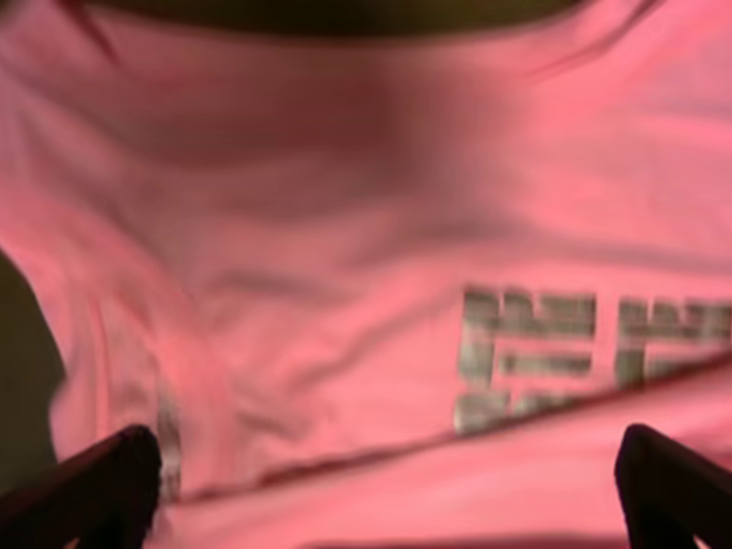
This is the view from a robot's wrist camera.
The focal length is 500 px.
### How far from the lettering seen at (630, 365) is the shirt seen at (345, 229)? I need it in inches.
Approximately 5.6 in.

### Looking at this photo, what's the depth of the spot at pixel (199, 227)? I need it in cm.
Approximately 18.8 cm.

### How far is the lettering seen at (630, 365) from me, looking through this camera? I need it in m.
Approximately 0.221 m.

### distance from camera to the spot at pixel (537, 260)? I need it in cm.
Approximately 21.2 cm.

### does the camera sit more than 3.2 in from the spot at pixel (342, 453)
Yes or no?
Yes.

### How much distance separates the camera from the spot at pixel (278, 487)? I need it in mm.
Approximately 195 mm.

